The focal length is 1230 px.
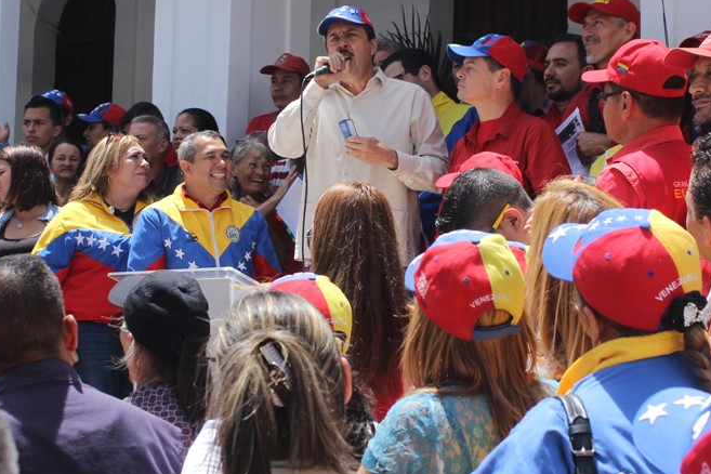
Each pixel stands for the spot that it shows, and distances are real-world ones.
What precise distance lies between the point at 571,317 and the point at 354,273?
1070mm

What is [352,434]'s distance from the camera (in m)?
2.81

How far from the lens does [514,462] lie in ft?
6.87

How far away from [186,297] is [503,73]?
2.67 meters

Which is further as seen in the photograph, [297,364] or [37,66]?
[37,66]

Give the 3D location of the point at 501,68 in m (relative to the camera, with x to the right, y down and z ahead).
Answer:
(0.65, -0.75, 5.48)

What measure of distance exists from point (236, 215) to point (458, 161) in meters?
1.12

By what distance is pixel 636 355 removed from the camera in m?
2.22

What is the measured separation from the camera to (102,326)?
5.75 m

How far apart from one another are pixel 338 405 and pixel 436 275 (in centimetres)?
45

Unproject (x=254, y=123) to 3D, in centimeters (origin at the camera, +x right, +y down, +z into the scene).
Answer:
(-62, -70, 762)

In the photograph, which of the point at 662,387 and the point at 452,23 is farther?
the point at 452,23

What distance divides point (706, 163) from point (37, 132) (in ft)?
21.0

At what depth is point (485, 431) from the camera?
259cm

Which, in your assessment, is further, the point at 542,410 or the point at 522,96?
the point at 522,96

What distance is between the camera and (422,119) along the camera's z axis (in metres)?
5.80

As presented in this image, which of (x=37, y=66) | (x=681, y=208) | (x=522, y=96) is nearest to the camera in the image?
(x=681, y=208)

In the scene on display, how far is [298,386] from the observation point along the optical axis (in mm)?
2193

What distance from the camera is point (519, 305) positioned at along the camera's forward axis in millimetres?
2675

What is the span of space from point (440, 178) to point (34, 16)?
969 cm

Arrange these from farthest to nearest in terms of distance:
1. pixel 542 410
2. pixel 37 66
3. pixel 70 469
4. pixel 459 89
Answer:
pixel 37 66
pixel 459 89
pixel 70 469
pixel 542 410

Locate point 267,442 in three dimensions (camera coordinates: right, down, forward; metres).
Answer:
(-0.15, 0.36, 2.15)

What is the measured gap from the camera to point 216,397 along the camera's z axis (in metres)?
2.28
